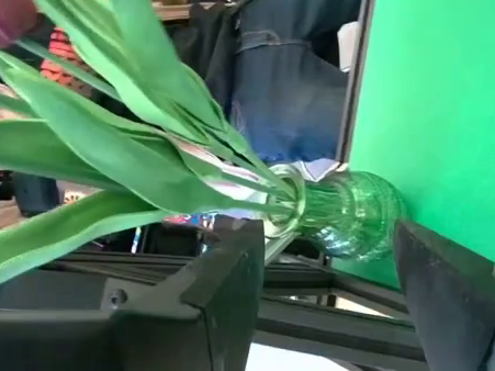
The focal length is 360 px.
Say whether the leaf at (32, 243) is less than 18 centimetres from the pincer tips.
yes
